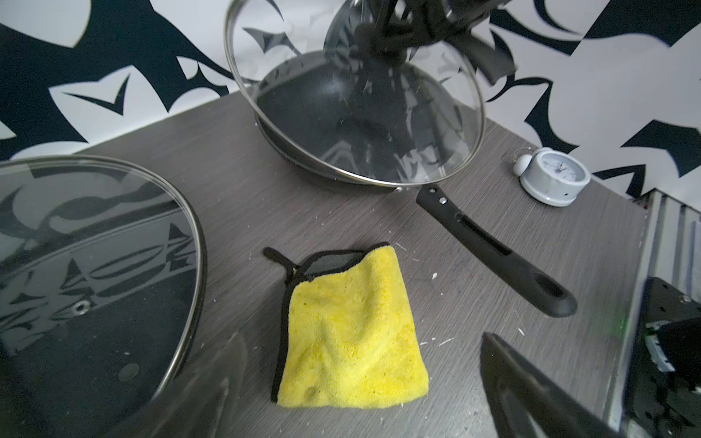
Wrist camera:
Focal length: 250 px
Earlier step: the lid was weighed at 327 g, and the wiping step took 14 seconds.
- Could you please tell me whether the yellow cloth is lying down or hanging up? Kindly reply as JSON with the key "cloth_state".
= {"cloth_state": "lying down"}
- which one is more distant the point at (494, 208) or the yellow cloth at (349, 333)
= point at (494, 208)
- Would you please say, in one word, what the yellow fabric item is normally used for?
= Cleaning
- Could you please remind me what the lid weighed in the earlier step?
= It weighed 327 g
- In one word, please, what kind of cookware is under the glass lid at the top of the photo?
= Pan
